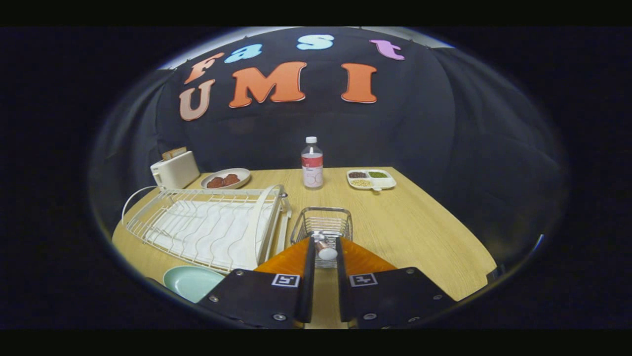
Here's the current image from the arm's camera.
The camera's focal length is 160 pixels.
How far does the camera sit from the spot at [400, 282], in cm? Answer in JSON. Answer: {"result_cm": 6.5}
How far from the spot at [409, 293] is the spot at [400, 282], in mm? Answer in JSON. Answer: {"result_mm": 10}
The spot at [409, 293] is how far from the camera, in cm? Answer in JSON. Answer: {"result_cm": 5.5}
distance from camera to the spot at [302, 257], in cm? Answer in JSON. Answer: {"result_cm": 10.9}
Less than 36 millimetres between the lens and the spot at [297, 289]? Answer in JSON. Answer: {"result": false}
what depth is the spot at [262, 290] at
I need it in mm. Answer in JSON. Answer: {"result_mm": 64}
